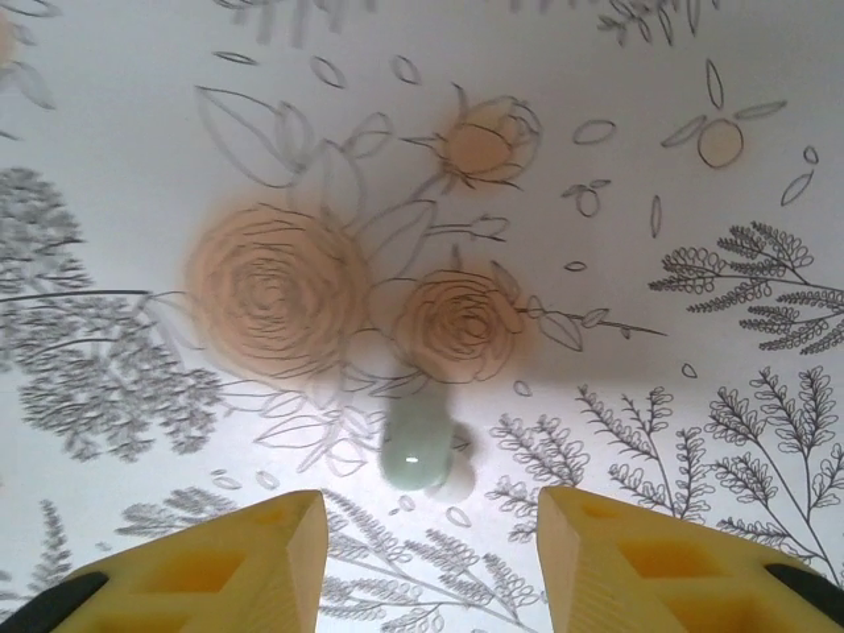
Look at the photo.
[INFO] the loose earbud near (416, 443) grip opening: 2 centimetres.
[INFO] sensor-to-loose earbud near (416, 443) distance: 12 centimetres.
